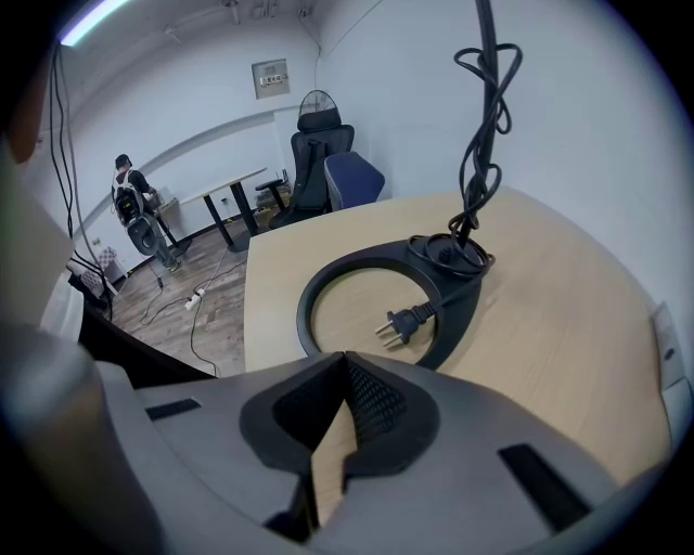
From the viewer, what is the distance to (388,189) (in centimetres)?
143.8

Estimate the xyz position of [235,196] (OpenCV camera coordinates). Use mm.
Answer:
(-1118, -776, 1358)

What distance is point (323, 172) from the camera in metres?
1.017

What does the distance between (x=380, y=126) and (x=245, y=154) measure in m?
1.964

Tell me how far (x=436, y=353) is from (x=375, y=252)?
4.97 inches

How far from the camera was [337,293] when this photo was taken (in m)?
0.174

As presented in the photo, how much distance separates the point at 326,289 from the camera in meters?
0.179

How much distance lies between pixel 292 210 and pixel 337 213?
0.960 meters

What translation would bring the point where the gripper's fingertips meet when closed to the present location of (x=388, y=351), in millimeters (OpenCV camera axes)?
(40, 10, 17)

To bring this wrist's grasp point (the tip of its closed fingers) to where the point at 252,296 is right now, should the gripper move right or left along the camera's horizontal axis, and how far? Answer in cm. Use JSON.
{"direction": "left", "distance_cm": 10.8}

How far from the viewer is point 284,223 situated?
40.21 inches

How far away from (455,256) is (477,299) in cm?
5.2

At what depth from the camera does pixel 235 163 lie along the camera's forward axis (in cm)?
185.2

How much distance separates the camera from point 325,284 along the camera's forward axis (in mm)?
182

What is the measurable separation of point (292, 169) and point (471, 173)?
2.390 m

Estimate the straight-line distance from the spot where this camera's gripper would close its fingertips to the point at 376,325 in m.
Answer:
0.049

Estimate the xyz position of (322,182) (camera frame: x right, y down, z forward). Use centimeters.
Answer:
(-17.4, -63.0, 103.2)

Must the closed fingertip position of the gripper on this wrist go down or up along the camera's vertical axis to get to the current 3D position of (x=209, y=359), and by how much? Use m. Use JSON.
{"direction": "down", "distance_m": 0.502}

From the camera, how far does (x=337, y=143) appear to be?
1.005 metres

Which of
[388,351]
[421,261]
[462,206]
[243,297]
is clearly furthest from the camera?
[243,297]

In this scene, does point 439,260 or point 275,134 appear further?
point 275,134

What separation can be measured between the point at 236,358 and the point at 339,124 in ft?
5.773

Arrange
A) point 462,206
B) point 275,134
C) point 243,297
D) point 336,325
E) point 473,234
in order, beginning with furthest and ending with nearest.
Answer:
point 275,134 → point 243,297 → point 462,206 → point 473,234 → point 336,325

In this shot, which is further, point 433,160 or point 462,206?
point 433,160

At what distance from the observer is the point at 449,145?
71.3 cm

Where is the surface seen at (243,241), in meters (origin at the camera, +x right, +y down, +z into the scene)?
(-1.258, -0.400, 1.760)
